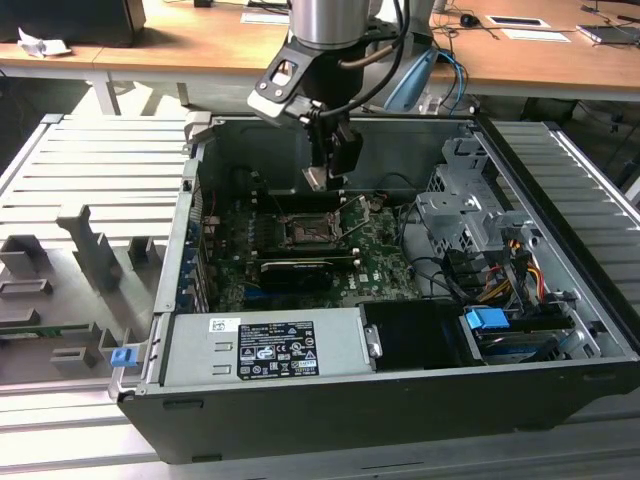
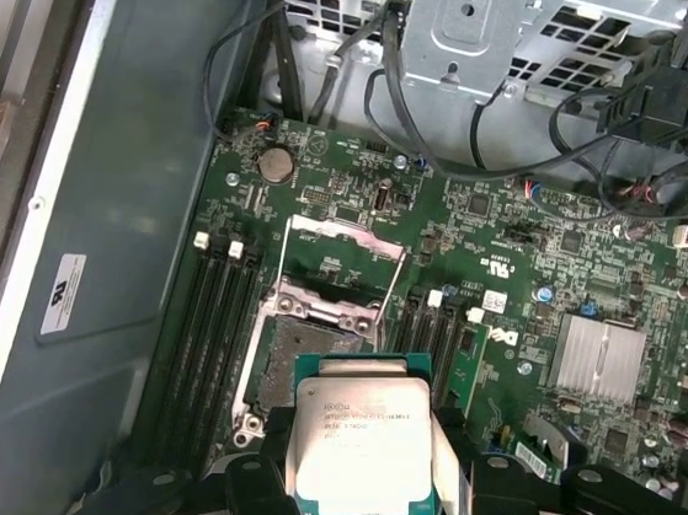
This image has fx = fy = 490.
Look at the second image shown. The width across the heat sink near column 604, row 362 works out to 4.7 cm.
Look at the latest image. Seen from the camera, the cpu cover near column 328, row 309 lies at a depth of 27.9 cm.
